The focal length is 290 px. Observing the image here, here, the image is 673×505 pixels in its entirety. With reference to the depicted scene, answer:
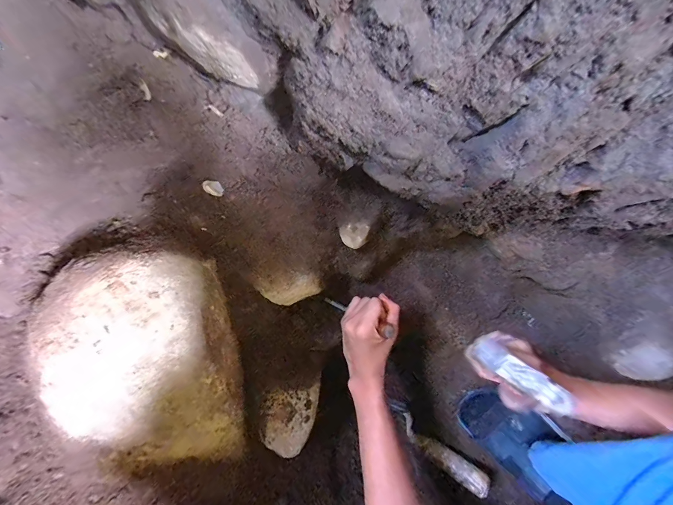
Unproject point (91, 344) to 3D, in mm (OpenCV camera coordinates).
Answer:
(-265, 99, 310)

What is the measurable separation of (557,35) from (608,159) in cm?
15.0

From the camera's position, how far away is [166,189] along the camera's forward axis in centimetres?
44.5

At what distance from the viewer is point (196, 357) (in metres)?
0.355

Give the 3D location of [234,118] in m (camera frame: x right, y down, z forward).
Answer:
(-0.130, -0.171, 0.367)

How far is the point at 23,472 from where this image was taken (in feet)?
1.230

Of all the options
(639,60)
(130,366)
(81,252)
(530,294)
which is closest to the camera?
(639,60)

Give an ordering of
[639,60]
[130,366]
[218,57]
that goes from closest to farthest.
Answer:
[639,60] < [218,57] < [130,366]

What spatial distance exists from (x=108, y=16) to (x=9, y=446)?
521 mm

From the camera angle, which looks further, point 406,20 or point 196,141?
point 196,141

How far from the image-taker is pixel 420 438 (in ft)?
1.655

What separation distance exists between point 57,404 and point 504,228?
0.626 metres

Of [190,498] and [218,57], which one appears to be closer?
[218,57]

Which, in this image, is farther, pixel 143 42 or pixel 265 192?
pixel 265 192

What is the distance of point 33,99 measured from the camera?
30.0 centimetres

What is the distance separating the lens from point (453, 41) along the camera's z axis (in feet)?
0.710

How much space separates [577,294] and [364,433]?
394mm

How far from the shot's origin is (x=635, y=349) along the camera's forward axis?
16.80 inches

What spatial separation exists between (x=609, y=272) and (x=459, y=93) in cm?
40.0

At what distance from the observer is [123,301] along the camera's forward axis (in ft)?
1.036

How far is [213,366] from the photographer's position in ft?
1.241

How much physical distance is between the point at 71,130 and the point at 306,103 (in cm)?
27.3

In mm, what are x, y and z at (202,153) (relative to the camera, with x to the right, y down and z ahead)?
(-194, -143, 415)
